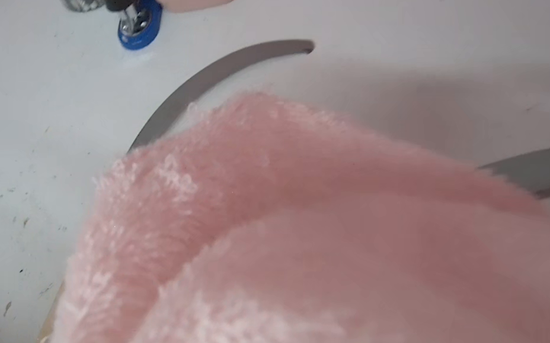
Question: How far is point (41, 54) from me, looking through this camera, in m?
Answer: 0.339

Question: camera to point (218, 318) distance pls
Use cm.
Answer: 5.0

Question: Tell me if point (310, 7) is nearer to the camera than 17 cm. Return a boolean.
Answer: false

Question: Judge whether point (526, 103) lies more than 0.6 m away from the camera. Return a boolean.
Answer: false

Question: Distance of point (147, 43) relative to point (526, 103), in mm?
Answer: 248

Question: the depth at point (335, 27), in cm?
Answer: 30.4

